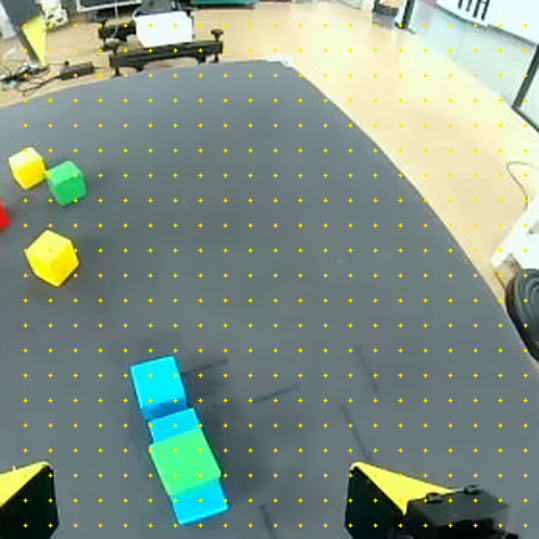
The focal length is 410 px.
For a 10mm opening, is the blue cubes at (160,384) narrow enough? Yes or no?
no

